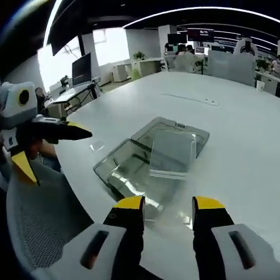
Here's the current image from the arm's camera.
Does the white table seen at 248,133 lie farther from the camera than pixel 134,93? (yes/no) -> No
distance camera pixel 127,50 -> 4236 millimetres
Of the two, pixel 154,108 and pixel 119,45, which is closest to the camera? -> Pixel 154,108
